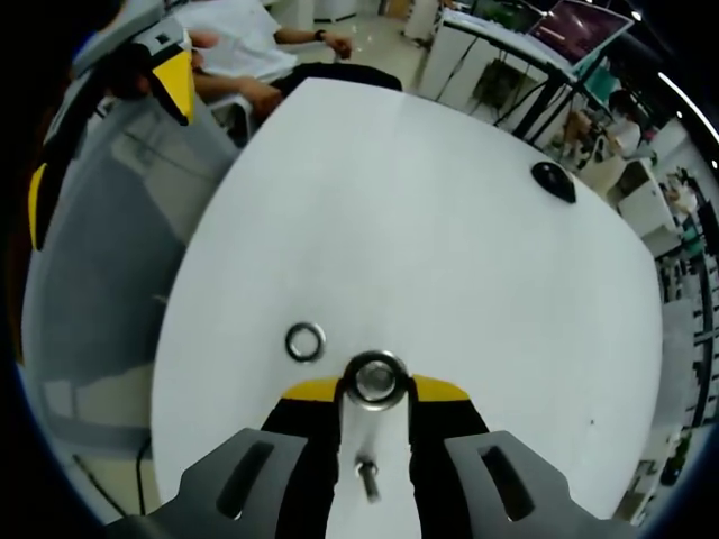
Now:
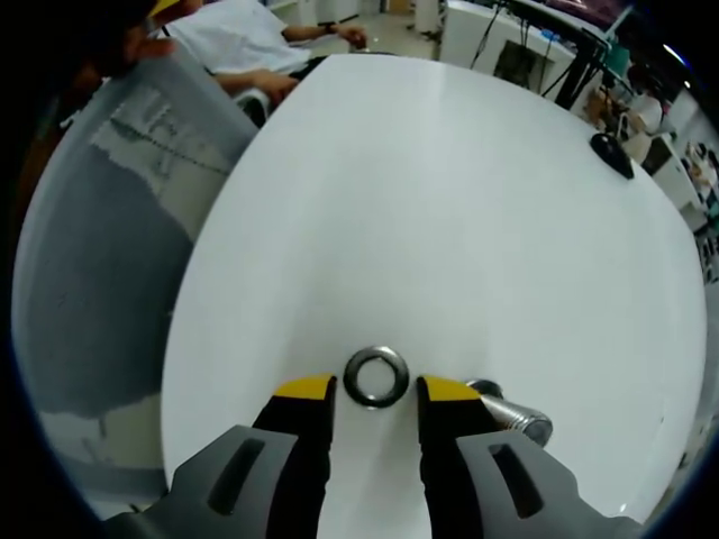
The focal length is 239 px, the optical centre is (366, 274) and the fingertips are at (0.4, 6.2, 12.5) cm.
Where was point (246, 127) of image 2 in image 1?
[231, 150]
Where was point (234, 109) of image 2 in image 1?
[221, 135]
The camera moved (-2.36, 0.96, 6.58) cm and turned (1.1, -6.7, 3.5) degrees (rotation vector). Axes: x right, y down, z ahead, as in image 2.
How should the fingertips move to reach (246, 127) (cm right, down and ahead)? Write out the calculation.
Match in image 1: (231, 150)
Lens distortion: too large to triangulate
Depth by eye ≈ 18.5 cm
Right of the camera ≈ -12.2 cm
Down from the camera ≈ -14.9 cm
Offset = (right, down, depth) - fingertips = (-12.2, -14.9, 18.5) - (0.4, 6.2, 12.5) = (-12.6, -21.1, 6.0) cm
Is that point where the fingertips would close? no
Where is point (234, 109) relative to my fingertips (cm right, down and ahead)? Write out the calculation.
Match in image 1: (221, 135)
Lens distortion: too large to triangulate
Depth by eye ≈ 16.5 cm
Right of the camera ≈ -13.0 cm
Down from the camera ≈ -16.2 cm
Offset = (right, down, depth) - fingertips = (-13.0, -16.2, 16.5) - (0.4, 6.2, 12.5) = (-13.4, -22.4, 4.0) cm
Is that point where the fingertips would close? no
